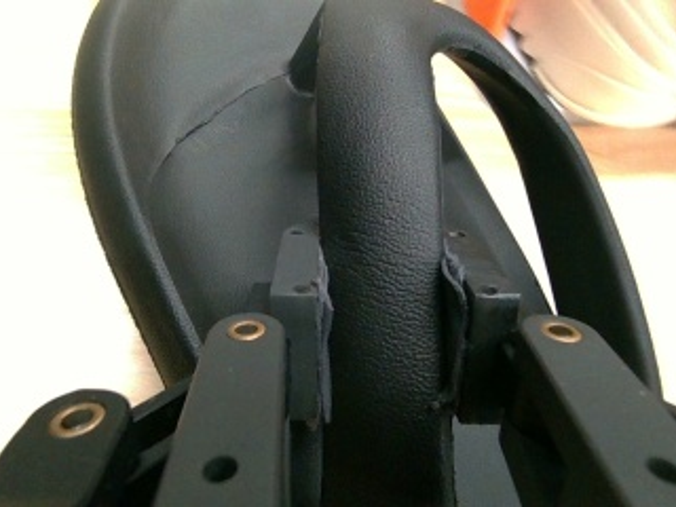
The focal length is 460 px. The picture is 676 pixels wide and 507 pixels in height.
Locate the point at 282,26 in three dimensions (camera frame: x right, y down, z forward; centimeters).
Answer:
(-1.8, -7.5, 15.0)

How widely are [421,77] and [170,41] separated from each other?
0.068 m

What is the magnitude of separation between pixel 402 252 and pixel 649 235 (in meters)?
0.229

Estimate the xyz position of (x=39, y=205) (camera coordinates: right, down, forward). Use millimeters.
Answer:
(-101, -16, 152)

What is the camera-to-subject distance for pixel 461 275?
8.2 cm

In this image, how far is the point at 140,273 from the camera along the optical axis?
0.293ft

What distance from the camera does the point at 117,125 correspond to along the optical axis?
0.096m

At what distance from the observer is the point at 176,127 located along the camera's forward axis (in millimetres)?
111

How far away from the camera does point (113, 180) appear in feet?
0.303

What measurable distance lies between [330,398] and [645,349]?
0.413 feet

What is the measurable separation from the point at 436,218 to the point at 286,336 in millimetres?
34

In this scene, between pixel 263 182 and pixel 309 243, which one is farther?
pixel 263 182

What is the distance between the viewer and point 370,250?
0.262 feet

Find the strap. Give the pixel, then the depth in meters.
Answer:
(385, 212), 0.079 meters

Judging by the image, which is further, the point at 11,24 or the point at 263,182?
the point at 11,24

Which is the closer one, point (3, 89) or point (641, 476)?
point (641, 476)

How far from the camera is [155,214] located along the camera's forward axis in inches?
4.01

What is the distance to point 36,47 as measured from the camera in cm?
17.0
